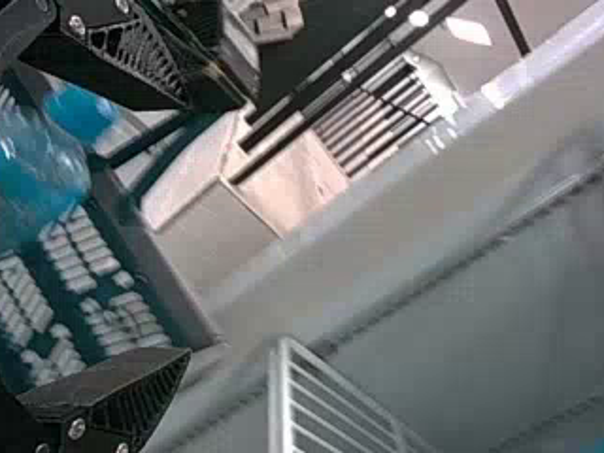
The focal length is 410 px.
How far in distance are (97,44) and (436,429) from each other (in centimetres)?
45.5

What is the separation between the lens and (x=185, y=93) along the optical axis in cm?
17.5

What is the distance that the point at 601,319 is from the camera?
362mm

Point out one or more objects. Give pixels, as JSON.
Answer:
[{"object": "blue bottle", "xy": [40, 180]}]

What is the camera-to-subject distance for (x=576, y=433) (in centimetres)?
43.0

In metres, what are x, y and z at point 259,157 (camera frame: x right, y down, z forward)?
(-0.115, -0.191, 1.149)

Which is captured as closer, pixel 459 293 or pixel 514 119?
pixel 514 119

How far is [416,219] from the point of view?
0.29 meters

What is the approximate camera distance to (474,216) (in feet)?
0.96

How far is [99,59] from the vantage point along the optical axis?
130mm

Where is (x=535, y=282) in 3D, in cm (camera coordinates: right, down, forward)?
(19.6, 4.7, 32.8)

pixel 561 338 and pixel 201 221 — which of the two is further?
pixel 201 221

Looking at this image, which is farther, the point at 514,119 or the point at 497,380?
the point at 497,380

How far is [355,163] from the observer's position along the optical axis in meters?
3.80

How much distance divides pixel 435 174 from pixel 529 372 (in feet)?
0.84

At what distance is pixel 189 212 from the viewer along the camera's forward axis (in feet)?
3.71

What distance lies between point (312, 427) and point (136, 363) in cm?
18.6

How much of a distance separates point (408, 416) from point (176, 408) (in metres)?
0.23
